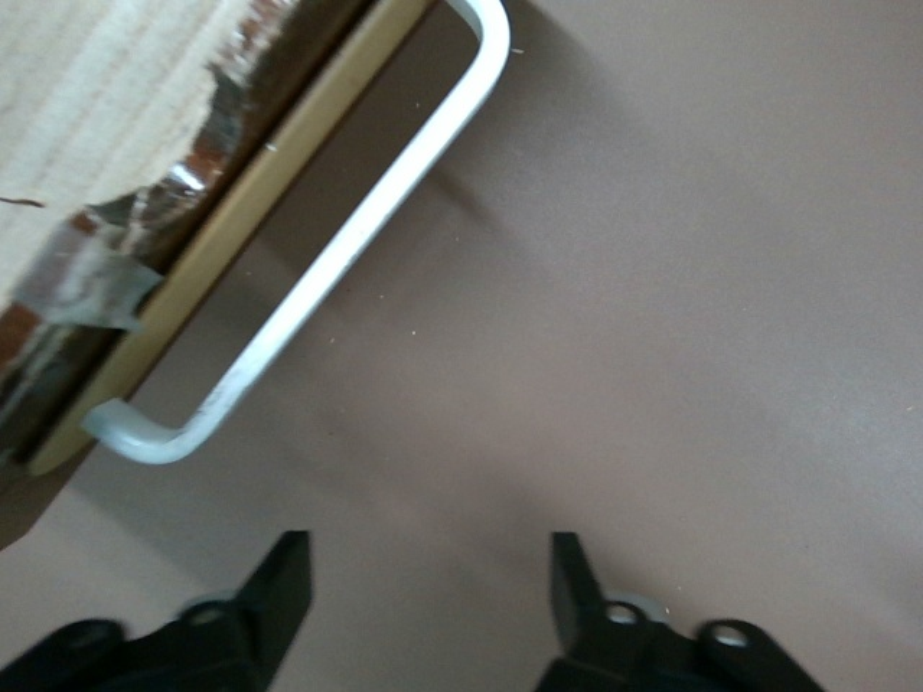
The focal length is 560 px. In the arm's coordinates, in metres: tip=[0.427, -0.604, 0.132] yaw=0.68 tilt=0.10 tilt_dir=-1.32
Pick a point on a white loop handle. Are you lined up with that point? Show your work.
White loop handle: pixel (117, 424)
Spot straight below the gripper: (457, 419)
Offset right in the picture ≈ -0.088 m
Offset up in the picture ≈ 0.044 m
Picture right, in the arm's axes = (cos(yaw), sin(yaw)) = (cos(0.68), sin(0.68)) = (0.778, 0.629)
Picture up, in the arm's axes = (-sin(yaw), cos(yaw)) = (-0.629, 0.778)
Move = offset right · picture right + offset up · picture up = -0.088 · (0.778, 0.629) + 0.044 · (-0.629, 0.778) = (-0.096, -0.021) m
New position = tip + move = (0.427, -0.604) + (-0.096, -0.021) = (0.331, -0.625) m
Length of the move = √((-0.096)² + (-0.021)²) = 0.098 m
Lined up (within 0.02 m)? 0.098 ≥ 0.02, so no
